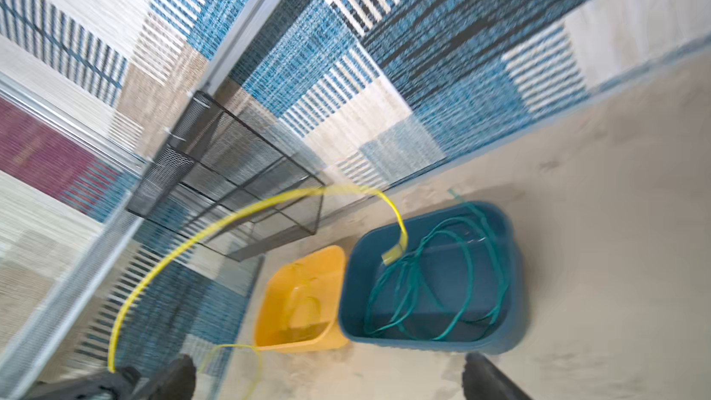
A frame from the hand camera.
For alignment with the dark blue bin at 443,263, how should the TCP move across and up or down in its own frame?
right: 0.17 metres, down: 0.17 metres
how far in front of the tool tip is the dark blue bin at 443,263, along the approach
about 0.28 metres
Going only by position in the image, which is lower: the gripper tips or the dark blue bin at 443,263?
the gripper tips
